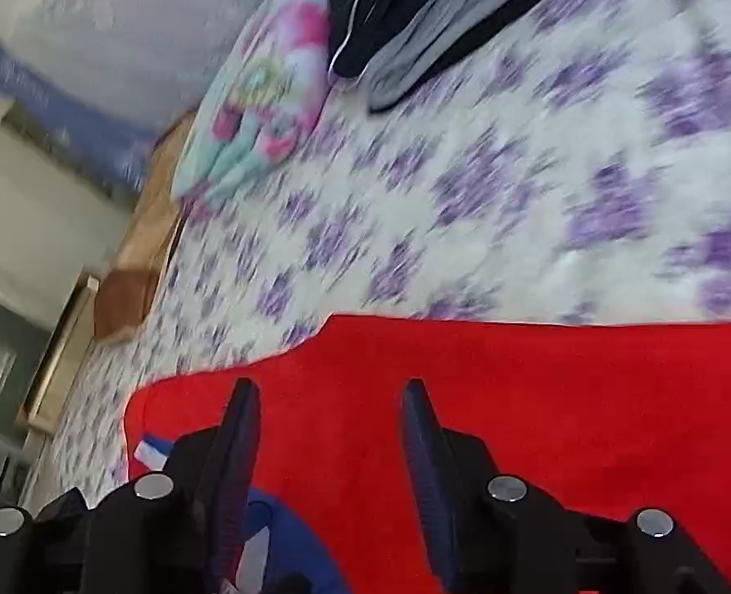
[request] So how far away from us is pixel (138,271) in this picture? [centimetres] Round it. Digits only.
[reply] 91
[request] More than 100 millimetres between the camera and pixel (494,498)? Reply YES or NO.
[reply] NO
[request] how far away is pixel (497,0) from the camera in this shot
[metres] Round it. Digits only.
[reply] 0.36
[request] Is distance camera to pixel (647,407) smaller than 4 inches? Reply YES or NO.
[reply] NO
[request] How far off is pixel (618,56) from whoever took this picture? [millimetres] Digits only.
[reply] 246
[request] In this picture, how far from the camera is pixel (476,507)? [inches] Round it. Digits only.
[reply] 3
